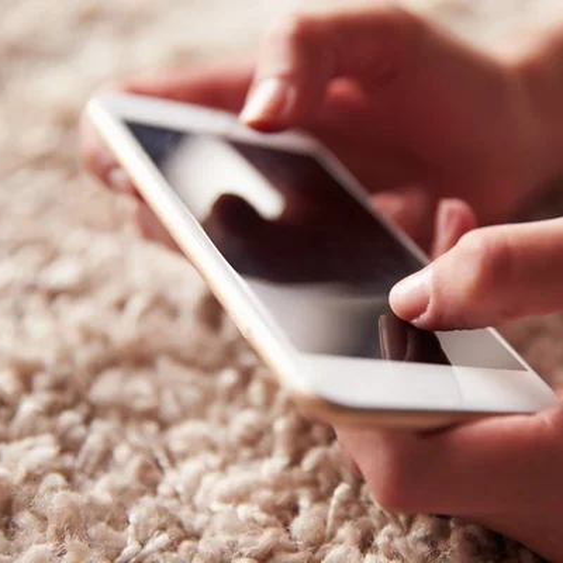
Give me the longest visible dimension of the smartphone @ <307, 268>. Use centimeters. 12.0 centimetres
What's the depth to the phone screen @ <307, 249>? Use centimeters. 30.6 centimetres
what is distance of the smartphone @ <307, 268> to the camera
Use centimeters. 29.5 centimetres
